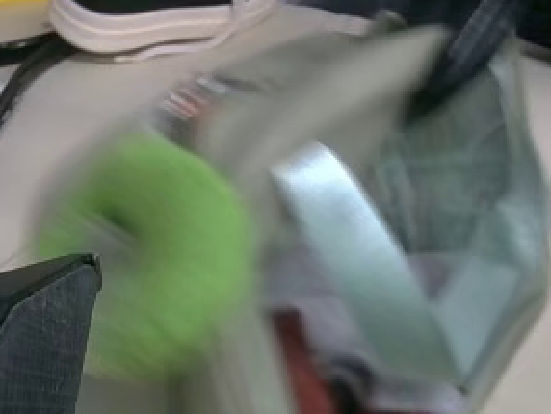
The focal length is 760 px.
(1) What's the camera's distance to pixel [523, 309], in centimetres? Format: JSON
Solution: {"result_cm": 28.0}
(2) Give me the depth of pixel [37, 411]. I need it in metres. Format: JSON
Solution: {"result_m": 0.079}
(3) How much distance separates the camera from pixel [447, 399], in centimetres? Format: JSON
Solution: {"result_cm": 24.8}
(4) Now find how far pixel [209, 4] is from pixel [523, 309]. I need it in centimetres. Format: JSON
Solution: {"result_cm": 53.4}
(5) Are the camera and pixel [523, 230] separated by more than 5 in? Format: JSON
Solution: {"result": true}
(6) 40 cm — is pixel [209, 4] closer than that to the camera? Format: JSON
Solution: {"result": false}
